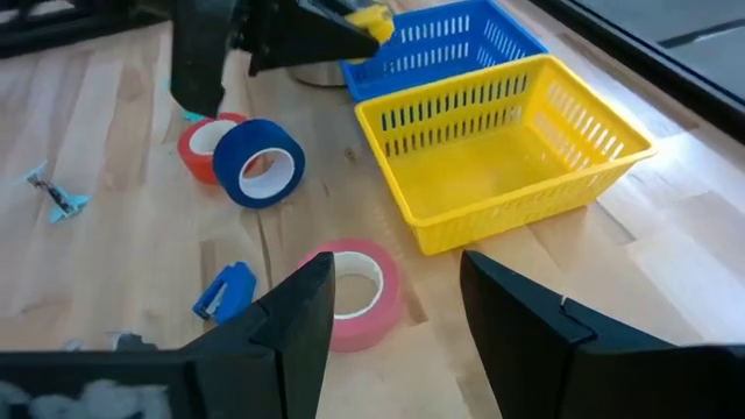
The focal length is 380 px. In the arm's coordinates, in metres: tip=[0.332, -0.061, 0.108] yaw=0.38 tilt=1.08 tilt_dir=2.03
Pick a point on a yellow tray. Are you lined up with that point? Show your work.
Yellow tray: pixel (503, 146)
Going straight down, the gripper lands at: (424, 391)
Error right in the picture: about 0.080 m
Error up in the picture: about 0.178 m
Picture right, in the arm's axes = (cos(yaw), sin(yaw)) = (cos(0.38), sin(0.38)) = (0.929, 0.371)
Picture up, in the arm's axes = (-sin(yaw), cos(yaw)) = (-0.371, 0.929)
Move = error right * picture right + error up * picture up = 0.080 * (0.929, 0.371) + 0.178 * (-0.371, 0.929) = (0.008, 0.195) m
Target = tip + move = (0.332, -0.061) + (0.008, 0.195) = (0.340, 0.134) m
Distance to move = sqrt(0.008^2 + 0.195^2) = 0.195 m
Lined up (within 0.02 m)? 0.195 >= 0.02, so no
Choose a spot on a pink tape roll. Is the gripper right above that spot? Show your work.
Pink tape roll: pixel (363, 260)
Going straight down, the gripper lands at: (424, 391)
Error right in the picture: about -0.029 m
Error up in the picture: about 0.069 m
Picture right, in the arm's axes = (cos(yaw), sin(yaw)) = (cos(0.38), sin(0.38)) = (0.929, 0.371)
Picture up, in the arm's axes = (-sin(yaw), cos(yaw)) = (-0.371, 0.929)
Move = error right * picture right + error up * picture up = -0.029 * (0.929, 0.371) + 0.069 * (-0.371, 0.929) = (-0.053, 0.053) m
Target = tip + move = (0.332, -0.061) + (-0.053, 0.053) = (0.279, -0.008) m
Distance to move = sqrt((-0.053)^2 + 0.053^2) = 0.075 m
Lined up (within 0.02 m)? 0.075 >= 0.02, so no
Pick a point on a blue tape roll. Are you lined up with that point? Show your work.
Blue tape roll: pixel (257, 137)
Going straight down, the gripper lands at: (424, 391)
Error right in the picture: about -0.093 m
Error up in the picture: about 0.144 m
Picture right, in the arm's axes = (cos(yaw), sin(yaw)) = (cos(0.38), sin(0.38)) = (0.929, 0.371)
Picture up, in the arm's axes = (-sin(yaw), cos(yaw)) = (-0.371, 0.929)
Move = error right * picture right + error up * picture up = -0.093 * (0.929, 0.371) + 0.144 * (-0.371, 0.929) = (-0.140, 0.099) m
Target = tip + move = (0.332, -0.061) + (-0.140, 0.099) = (0.192, 0.038) m
Distance to move = sqrt((-0.140)^2 + 0.099^2) = 0.171 m
Lined up (within 0.02 m)? 0.171 >= 0.02, so no
